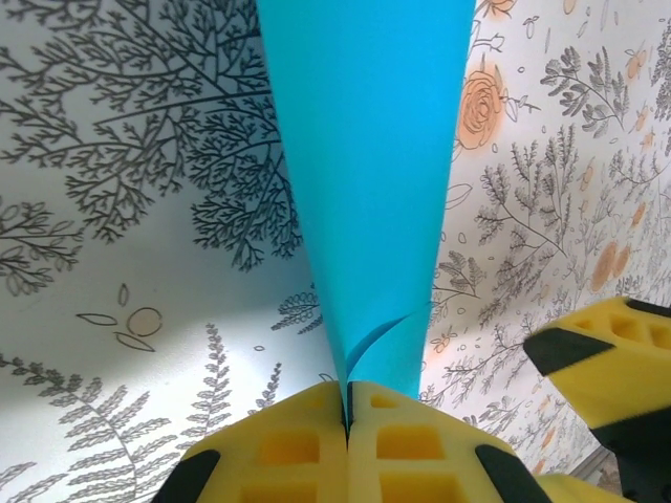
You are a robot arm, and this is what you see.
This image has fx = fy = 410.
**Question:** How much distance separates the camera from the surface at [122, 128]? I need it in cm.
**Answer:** about 8 centimeters

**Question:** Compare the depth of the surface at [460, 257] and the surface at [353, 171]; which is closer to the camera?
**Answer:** the surface at [353, 171]

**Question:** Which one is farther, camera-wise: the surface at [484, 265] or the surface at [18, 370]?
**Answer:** the surface at [484, 265]

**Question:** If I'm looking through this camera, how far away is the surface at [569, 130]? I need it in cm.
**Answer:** about 19 centimeters

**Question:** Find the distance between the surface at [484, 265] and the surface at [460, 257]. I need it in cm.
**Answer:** about 2 centimeters

